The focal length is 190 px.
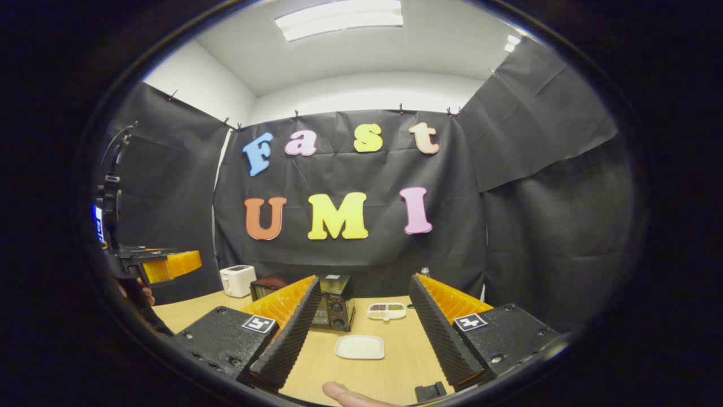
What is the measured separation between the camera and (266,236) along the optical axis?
0.996 m

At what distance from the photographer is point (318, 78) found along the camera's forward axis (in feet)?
5.579

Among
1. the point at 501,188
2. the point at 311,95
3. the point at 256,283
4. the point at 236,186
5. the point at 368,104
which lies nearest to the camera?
the point at 256,283

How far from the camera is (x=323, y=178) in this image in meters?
1.094

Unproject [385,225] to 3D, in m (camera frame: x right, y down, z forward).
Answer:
(0.128, 0.113, 1.017)

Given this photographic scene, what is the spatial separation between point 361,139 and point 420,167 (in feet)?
1.456

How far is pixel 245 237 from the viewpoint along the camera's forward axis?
98.7 centimetres

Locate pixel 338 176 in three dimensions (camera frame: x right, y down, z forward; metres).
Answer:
(-0.155, -0.219, 1.097)

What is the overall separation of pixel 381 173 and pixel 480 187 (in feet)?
2.187

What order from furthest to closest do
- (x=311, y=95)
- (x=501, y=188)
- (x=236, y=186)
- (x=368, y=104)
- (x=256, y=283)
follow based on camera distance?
1. (x=311, y=95)
2. (x=368, y=104)
3. (x=236, y=186)
4. (x=501, y=188)
5. (x=256, y=283)

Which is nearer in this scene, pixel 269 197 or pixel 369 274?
pixel 369 274

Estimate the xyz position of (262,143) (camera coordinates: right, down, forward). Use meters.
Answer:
(-0.731, -0.529, 1.091)

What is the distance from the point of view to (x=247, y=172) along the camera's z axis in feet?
3.494

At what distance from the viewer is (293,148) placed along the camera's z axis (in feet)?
3.665

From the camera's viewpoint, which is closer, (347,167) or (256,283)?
(256,283)

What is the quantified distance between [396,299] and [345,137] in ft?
3.794

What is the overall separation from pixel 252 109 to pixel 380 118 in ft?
5.593

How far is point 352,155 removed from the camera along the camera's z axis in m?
1.119

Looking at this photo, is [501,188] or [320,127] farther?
[320,127]

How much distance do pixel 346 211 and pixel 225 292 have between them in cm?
91.9

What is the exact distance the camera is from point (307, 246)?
999 millimetres

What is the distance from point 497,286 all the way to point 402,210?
822 millimetres

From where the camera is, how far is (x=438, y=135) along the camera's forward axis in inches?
44.63
